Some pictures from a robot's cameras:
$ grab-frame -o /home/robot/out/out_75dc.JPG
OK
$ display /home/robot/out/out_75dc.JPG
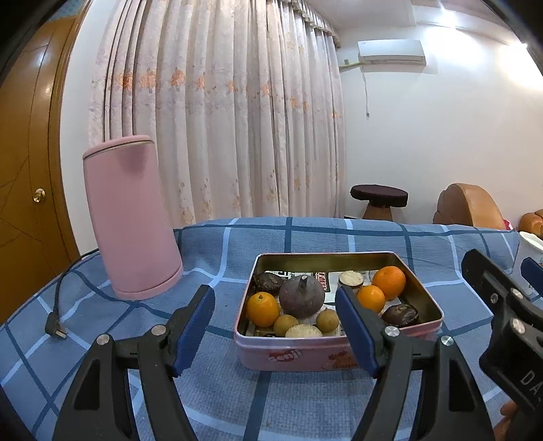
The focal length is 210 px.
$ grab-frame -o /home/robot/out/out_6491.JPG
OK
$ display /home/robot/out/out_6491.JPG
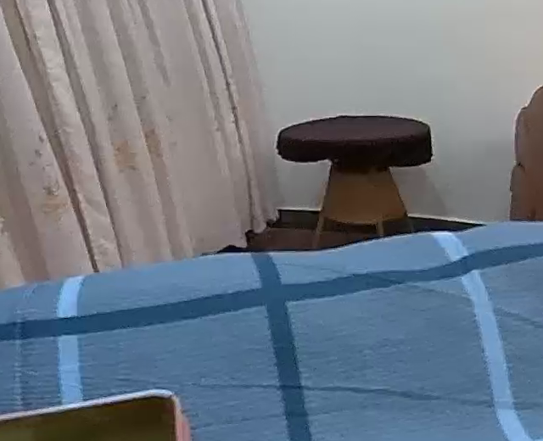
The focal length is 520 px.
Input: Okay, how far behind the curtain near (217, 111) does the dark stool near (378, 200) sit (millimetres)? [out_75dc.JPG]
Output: Approx. 810 millimetres.
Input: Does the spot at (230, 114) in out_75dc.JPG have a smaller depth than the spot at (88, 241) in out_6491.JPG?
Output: Yes.
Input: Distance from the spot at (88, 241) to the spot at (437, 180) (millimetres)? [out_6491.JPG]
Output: Approx. 1671 millimetres.
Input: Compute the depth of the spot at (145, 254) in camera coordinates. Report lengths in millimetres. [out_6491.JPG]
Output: Approx. 1695 millimetres.
